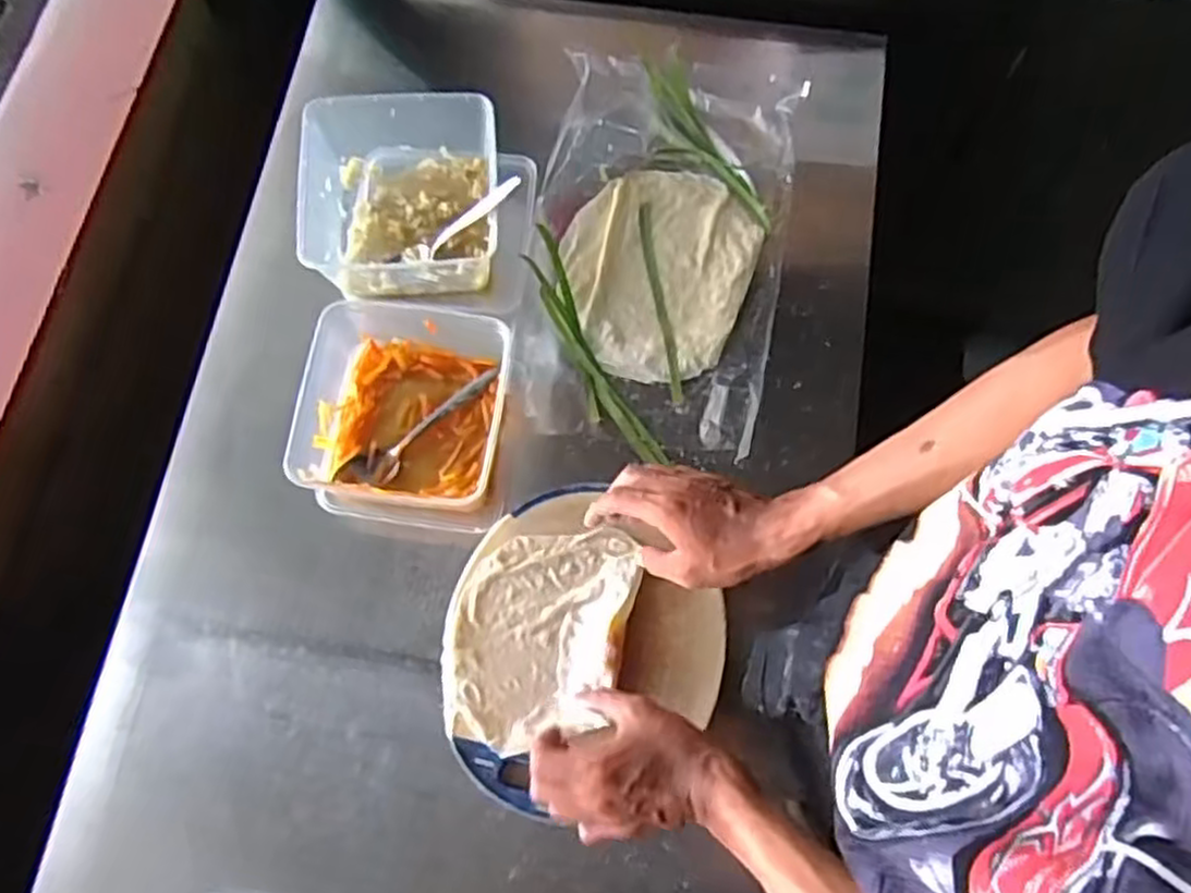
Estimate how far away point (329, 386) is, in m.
0.641
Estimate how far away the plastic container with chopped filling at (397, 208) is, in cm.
72.2
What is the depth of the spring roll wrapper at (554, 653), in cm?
64.1
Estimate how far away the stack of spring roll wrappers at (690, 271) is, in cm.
74.3
